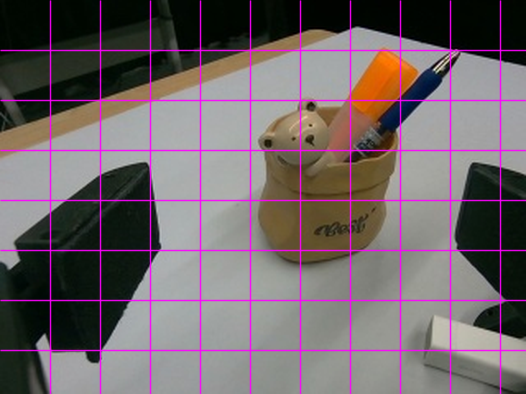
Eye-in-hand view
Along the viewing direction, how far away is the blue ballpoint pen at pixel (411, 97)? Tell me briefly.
Roughly 194 mm from the viewpoint.
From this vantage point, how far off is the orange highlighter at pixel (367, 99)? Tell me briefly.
About 206 mm.
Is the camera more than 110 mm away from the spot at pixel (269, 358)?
yes
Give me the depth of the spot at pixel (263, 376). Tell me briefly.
Maybe 182 mm.
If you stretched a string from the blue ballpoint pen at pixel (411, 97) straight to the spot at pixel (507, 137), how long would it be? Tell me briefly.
212 mm
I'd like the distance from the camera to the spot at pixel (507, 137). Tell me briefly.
Its depth is about 337 mm.
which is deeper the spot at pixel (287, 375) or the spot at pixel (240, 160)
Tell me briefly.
It would be the spot at pixel (240, 160).
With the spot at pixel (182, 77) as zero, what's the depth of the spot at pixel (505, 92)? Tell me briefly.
Around -118 mm, I think.
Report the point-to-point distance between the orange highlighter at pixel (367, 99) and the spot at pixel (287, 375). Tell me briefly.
They're about 158 mm apart.
